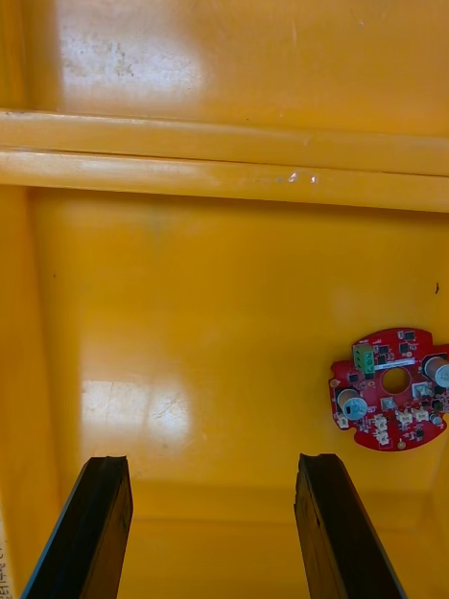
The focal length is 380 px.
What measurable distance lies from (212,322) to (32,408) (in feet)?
0.448

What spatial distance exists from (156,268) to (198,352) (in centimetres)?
6.5

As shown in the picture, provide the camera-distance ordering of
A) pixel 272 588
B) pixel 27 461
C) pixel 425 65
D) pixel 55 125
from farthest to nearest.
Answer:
1. pixel 272 588
2. pixel 27 461
3. pixel 425 65
4. pixel 55 125

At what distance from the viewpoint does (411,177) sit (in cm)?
16.3

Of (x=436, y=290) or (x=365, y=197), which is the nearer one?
(x=365, y=197)

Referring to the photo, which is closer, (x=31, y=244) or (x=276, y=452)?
(x=31, y=244)

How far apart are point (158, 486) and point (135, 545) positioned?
1.91 inches

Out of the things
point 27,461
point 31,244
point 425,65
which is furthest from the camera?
point 27,461

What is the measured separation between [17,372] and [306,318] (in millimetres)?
189

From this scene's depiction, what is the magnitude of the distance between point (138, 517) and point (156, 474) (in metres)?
0.049

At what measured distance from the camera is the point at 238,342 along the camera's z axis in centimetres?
26.1

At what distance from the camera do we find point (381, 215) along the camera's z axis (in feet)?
0.761

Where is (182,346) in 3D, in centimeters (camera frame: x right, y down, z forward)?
(-2.9, 3.2, 26.1)

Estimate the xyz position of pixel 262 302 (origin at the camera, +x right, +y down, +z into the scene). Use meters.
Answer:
(0.025, 0.002, 0.251)

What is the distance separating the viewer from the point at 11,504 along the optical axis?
0.238 m

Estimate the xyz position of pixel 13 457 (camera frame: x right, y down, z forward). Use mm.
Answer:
(-134, 101, 237)

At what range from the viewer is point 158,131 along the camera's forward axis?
15.5 cm

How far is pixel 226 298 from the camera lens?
249mm

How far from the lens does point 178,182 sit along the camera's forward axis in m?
0.161

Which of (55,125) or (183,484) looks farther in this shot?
(183,484)

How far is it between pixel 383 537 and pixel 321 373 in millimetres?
167

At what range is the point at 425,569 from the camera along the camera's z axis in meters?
0.299

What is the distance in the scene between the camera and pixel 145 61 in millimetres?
201
